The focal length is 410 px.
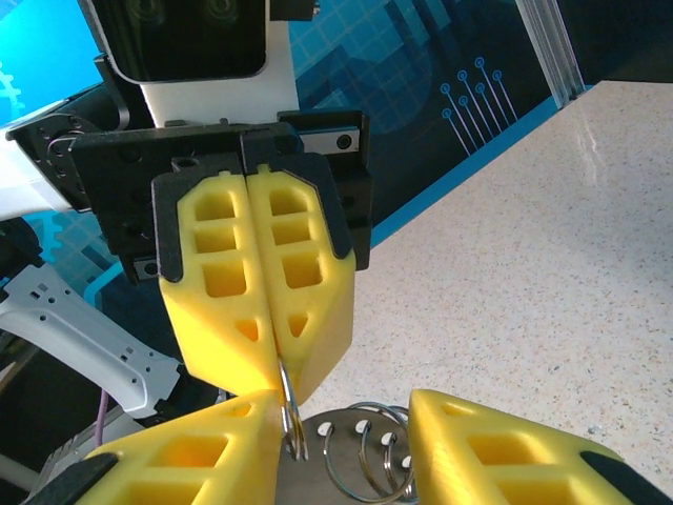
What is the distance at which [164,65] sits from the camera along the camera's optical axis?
11.9cm

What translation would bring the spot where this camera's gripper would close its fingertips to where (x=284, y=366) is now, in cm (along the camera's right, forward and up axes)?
(-1.3, 0.0, 1.0)

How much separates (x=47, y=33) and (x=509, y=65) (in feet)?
2.42

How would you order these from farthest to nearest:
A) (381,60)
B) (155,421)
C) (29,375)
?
(29,375), (381,60), (155,421)

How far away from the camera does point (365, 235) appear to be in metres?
0.17

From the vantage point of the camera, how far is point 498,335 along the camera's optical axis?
1.455 feet

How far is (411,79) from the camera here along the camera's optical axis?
0.71m

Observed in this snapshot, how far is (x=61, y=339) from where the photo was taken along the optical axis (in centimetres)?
40.4

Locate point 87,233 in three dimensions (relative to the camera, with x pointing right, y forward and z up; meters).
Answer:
(-0.409, 0.667, 0.039)

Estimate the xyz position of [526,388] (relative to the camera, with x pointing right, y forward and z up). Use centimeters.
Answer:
(17.6, 38.1, -12.3)

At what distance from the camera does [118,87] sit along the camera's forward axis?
7.80 inches

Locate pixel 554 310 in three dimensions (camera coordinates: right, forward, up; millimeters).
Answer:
(225, 425, -56)

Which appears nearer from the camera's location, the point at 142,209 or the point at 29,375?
the point at 142,209

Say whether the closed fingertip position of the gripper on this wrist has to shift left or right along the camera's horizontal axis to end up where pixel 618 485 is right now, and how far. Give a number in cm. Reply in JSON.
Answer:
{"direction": "right", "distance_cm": 3.7}

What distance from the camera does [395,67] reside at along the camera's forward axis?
2.288 ft

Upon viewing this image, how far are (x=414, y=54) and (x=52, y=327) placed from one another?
0.65 metres

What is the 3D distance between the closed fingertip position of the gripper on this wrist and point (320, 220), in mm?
50

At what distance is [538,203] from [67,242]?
727mm

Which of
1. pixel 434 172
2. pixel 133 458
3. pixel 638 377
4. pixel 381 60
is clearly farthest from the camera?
pixel 434 172

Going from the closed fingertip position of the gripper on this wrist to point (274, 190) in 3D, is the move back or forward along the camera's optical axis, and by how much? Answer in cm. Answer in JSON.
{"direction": "forward", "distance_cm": 2.7}

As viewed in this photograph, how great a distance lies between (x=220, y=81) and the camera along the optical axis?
0.14 metres

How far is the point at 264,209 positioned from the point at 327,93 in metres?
0.63

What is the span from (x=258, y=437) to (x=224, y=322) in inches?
1.22

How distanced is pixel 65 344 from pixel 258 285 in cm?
40.4

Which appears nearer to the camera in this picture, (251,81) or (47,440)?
(251,81)

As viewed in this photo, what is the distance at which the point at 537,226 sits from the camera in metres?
0.53

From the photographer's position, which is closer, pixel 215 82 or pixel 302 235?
pixel 302 235
